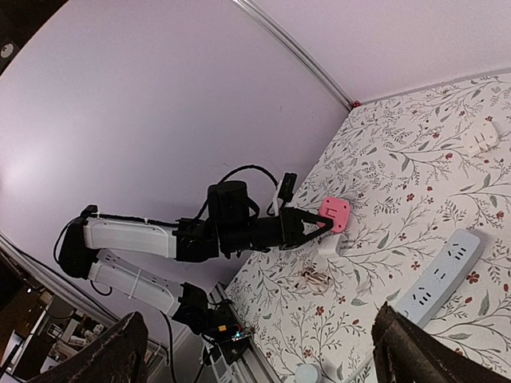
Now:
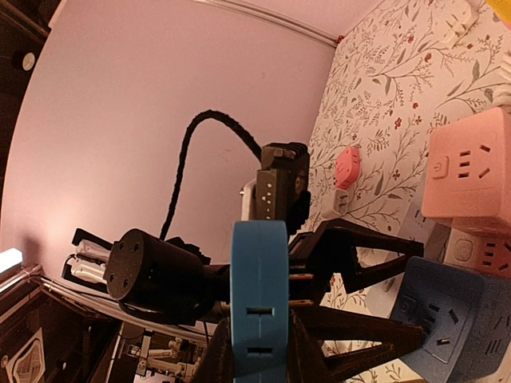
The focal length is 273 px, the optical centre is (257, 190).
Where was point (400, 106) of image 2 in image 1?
[414, 185]
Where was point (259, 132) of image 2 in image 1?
[258, 158]
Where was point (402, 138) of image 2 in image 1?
[413, 210]
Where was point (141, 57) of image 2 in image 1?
[179, 42]
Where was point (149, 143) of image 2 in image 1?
[154, 127]
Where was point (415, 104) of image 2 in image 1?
[429, 188]
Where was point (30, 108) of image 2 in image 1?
[46, 38]
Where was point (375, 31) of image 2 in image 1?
[400, 114]
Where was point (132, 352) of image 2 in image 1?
[54, 332]
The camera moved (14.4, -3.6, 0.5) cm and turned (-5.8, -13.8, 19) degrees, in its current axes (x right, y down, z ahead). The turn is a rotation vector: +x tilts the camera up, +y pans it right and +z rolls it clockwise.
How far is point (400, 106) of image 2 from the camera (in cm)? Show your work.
Same point in image 1: (414, 185)
Lens distortion: too large to triangulate
Depth ≈ 33.8 cm
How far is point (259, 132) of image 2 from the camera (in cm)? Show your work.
Same point in image 1: (258, 158)
Lens distortion: small
Without the rotation = (258, 158) rotated by (5.8, 13.8, -19) degrees = (309, 119)
Parallax in x = 309 − 259 = 50 px
Pixels from centre = 309 − 257 = 52 px
Depth = (focal length × move right − pixels from centre × move ahead) ÷ parallax = (273 × 14.4 − 52 × 0.5) ÷ 50 = (3931.2 − 26) ÷ 50 = 3905.2 ÷ 50 = 78.1 cm
